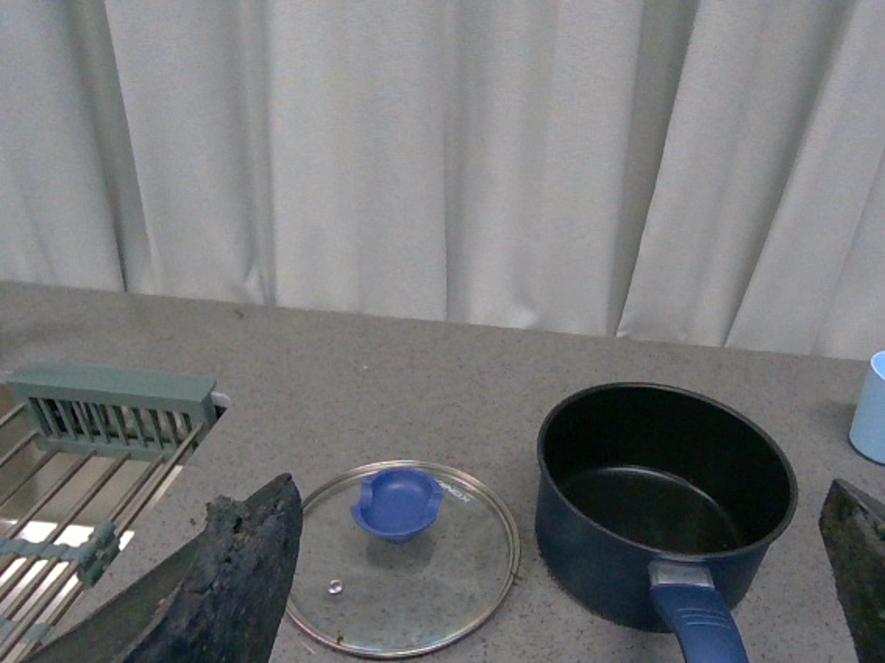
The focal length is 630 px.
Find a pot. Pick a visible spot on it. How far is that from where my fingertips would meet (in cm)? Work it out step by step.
Where the fingertips would meet: pixel (561, 497), depth ≈ 10.2 cm
Pot: pixel (667, 495), depth ≈ 49.4 cm
Ahead = object depth − fingertip depth = 49.4 − 10.2 = 39.2 cm
Right of the fingertips ≈ 12.4 cm
Down from the fingertips ≈ 6.9 cm
Distance = √(ahead² + right² + down²) = √(39.2² + 12.4² + 6.9²) = 41.7 cm
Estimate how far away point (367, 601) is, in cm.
40.1
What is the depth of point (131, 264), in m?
0.741
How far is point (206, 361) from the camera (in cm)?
63.4
